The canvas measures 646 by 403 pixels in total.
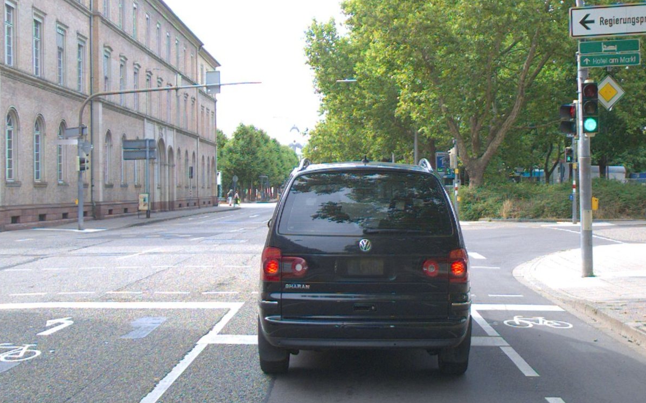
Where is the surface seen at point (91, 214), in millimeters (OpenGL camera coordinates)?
(-11664, -614, -44549)

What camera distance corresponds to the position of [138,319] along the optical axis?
1033cm

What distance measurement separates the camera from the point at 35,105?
36.8 metres

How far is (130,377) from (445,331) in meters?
2.66

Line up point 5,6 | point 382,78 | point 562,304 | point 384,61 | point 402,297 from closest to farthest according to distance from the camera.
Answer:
point 402,297
point 562,304
point 5,6
point 384,61
point 382,78

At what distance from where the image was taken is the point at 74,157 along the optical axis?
42.0m

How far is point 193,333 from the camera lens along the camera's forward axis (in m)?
9.26

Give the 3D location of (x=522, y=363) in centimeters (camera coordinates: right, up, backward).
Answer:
(177, -137, -766)

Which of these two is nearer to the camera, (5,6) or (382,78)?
(5,6)

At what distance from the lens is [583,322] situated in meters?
10.1

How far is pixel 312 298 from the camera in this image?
647 centimetres

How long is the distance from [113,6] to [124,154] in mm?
8115

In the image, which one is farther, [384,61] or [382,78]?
[382,78]

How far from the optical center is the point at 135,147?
1931 inches

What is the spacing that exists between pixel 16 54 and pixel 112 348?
96.1 ft

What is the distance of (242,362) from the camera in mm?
7887

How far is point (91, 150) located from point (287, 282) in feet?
104

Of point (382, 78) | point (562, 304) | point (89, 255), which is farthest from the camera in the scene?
point (382, 78)

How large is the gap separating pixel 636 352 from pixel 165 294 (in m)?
6.88

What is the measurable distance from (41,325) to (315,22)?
167 ft

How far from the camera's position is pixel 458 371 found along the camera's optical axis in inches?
272

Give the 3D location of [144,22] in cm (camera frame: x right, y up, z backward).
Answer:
(-1132, 1080, -5546)

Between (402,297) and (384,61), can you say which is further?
(384,61)
